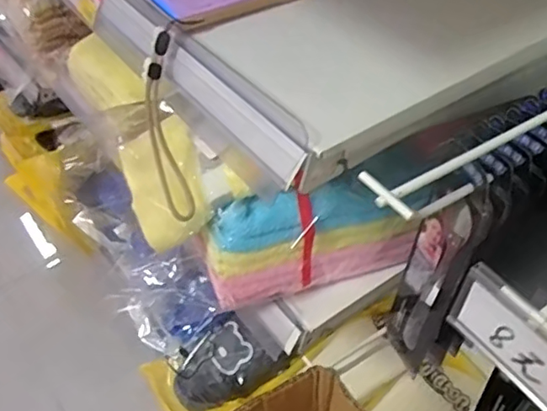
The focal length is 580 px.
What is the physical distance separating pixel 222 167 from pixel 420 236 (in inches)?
6.69

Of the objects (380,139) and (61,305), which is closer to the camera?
(380,139)

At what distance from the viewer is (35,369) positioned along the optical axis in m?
1.36

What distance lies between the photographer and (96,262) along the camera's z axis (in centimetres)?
129.3

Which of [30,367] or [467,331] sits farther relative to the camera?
[30,367]

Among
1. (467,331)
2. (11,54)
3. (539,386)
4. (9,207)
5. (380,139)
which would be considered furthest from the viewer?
(9,207)

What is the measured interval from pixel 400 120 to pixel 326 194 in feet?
0.36

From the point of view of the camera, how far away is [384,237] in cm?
55.5

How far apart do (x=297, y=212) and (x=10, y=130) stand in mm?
1003

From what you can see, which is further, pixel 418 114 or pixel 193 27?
pixel 193 27

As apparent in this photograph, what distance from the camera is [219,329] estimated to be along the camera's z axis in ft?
3.01

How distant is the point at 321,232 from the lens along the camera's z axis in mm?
517

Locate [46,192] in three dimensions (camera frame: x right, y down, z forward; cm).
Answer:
(-43.7, -2.5, 111.3)

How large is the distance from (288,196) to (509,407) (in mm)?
236

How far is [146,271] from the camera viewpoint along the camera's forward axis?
3.127ft

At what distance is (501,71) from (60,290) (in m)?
1.15

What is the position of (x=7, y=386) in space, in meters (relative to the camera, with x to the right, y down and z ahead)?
(-0.618, 0.421, 1.341)

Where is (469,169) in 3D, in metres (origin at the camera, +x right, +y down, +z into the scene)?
(0.127, -0.023, 0.375)

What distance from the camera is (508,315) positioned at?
0.27m

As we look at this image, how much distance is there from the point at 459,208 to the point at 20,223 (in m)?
1.39

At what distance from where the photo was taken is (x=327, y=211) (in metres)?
0.51

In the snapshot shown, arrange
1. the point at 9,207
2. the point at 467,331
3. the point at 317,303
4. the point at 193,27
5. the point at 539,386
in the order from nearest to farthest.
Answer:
the point at 539,386 → the point at 467,331 → the point at 193,27 → the point at 317,303 → the point at 9,207

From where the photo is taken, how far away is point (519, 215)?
1.393 ft
